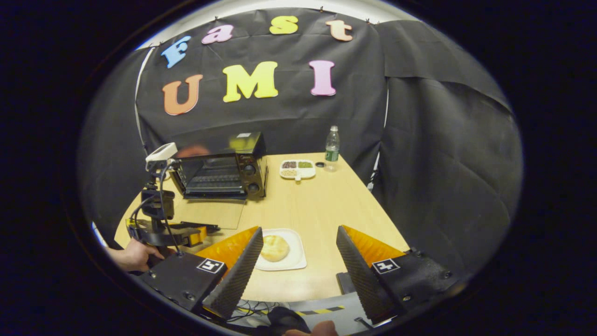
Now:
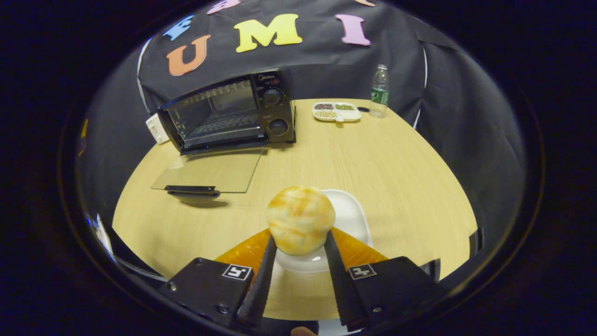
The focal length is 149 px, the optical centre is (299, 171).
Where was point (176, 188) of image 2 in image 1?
[187, 224]
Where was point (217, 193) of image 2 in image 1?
[218, 229]
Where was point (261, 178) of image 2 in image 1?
[243, 221]
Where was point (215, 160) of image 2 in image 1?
[210, 206]
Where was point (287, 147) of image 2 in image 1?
[260, 200]
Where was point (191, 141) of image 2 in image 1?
[191, 189]
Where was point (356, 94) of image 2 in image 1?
[319, 146]
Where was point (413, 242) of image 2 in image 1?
[339, 260]
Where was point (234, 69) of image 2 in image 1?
[221, 118]
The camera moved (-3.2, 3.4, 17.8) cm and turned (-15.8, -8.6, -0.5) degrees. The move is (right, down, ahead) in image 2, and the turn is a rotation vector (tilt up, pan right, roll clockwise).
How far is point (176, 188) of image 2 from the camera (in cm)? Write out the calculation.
In image 1: (187, 224)
Lens distortion: too large to triangulate
Estimated depth: about 20.7 cm
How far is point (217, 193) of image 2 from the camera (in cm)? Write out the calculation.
In image 1: (218, 229)
Lens distortion: too large to triangulate
Estimated depth: about 21.0 cm
